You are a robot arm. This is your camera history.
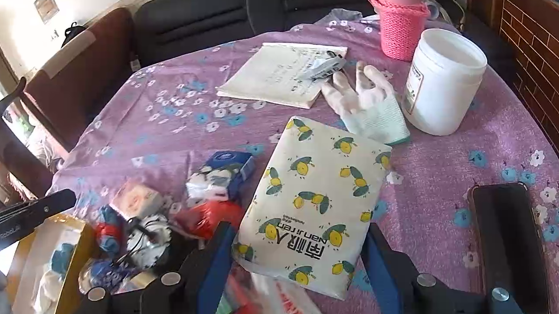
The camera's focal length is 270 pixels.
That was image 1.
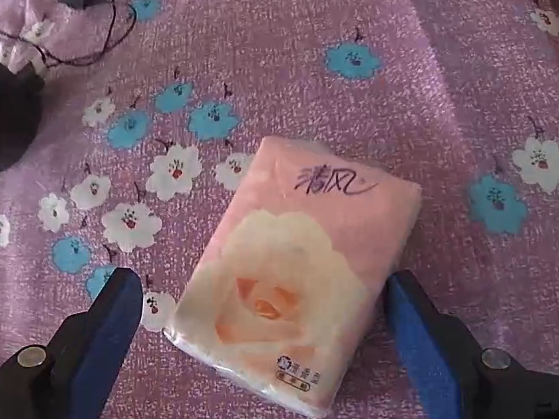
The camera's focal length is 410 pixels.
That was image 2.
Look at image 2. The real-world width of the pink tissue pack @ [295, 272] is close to 53 mm.
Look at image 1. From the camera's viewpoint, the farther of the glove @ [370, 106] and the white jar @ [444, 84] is the glove.
